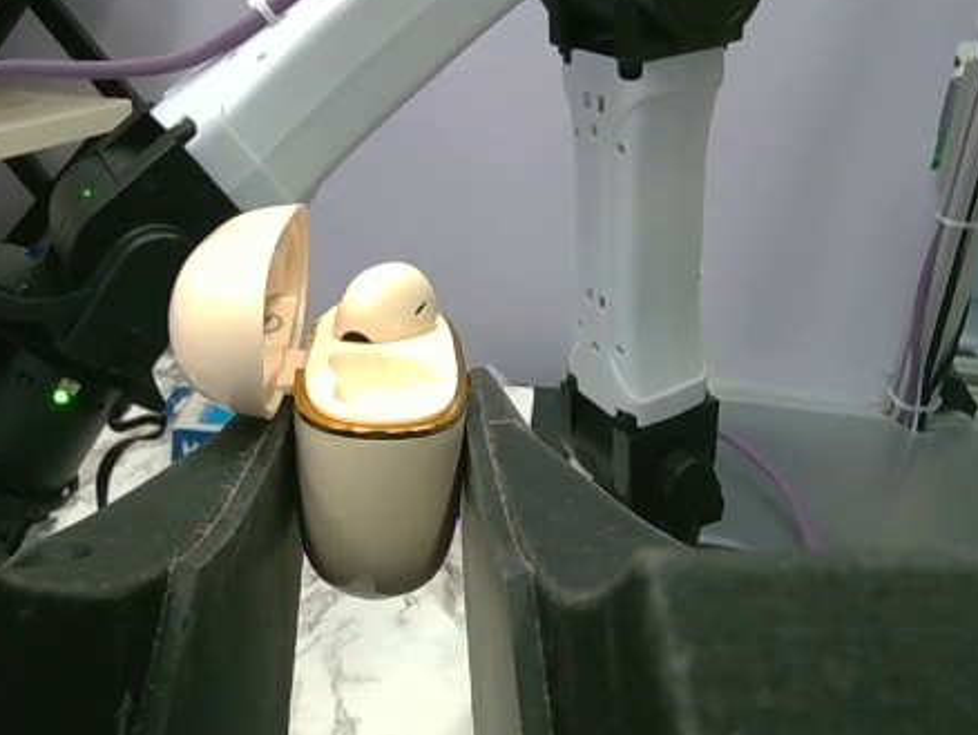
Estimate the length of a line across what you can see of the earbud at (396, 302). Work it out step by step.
True span ≈ 1.4 cm
Edges: (340, 302), (434, 302)
Span in the image = 434 − 340 = 94 px
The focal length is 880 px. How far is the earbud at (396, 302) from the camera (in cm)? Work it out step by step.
Depth = focal length × true span / span in the image = 880 × 1.4 / 94 = 13.1 cm
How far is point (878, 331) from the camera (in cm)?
78.0
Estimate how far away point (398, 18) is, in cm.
32.3
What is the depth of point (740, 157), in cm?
75.0
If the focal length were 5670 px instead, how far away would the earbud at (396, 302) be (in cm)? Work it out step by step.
Depth = focal length × true span / span in the image = 5670 × 1.4 / 94 = 84.4 cm
